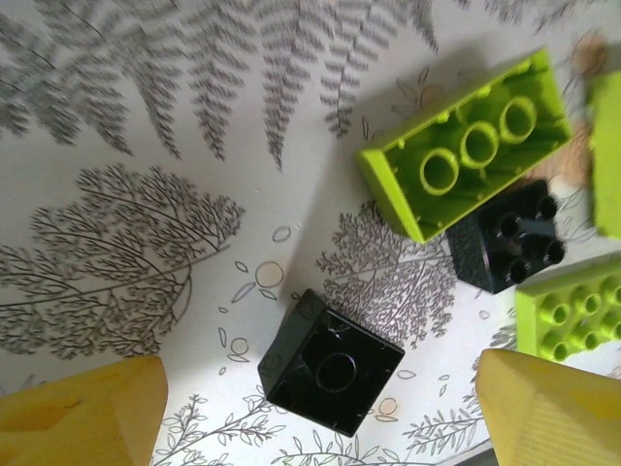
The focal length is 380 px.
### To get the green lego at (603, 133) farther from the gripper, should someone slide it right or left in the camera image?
Right

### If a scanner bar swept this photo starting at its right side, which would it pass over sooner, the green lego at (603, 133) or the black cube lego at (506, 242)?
The green lego

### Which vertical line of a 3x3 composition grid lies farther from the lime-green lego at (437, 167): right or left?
Left

